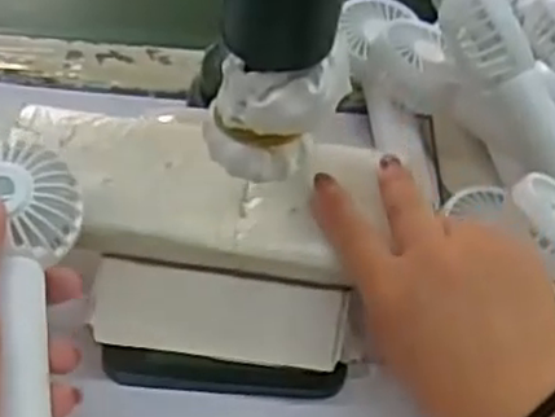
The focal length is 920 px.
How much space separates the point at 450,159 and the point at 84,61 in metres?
0.229

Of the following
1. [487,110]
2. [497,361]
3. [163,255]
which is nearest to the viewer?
[497,361]

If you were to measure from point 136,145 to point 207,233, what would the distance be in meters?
0.063

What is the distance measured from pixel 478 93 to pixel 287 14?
199 mm

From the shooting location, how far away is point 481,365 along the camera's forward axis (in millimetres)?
354

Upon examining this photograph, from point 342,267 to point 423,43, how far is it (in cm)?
16.7

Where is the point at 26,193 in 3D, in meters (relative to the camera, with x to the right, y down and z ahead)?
(-0.102, -0.006, 0.371)

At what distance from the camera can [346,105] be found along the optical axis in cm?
56.0

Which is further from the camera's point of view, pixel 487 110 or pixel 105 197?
pixel 487 110

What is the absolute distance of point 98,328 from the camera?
406 mm

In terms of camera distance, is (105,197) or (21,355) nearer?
(21,355)

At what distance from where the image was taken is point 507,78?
474 mm

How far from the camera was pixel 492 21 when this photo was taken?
464 millimetres

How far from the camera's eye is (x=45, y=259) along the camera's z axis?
37.7 centimetres

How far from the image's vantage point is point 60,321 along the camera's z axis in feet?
1.369

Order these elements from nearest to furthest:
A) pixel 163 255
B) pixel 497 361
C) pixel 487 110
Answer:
pixel 497 361
pixel 163 255
pixel 487 110

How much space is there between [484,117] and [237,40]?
0.203 meters

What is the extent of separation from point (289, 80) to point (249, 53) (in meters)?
0.019

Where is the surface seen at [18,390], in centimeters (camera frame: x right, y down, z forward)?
(-10.0, 7.0, 35.0)

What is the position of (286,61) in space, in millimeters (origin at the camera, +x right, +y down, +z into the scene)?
(3, -54, 344)

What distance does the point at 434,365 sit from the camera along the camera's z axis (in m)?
0.360

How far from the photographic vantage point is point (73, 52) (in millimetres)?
563

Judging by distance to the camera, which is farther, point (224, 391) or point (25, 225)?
point (224, 391)
